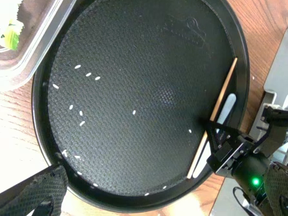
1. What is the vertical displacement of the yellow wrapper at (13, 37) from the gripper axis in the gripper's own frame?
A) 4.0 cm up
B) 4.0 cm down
A
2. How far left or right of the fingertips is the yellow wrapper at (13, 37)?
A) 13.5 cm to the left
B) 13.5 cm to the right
A
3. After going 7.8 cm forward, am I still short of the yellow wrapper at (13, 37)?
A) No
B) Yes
B
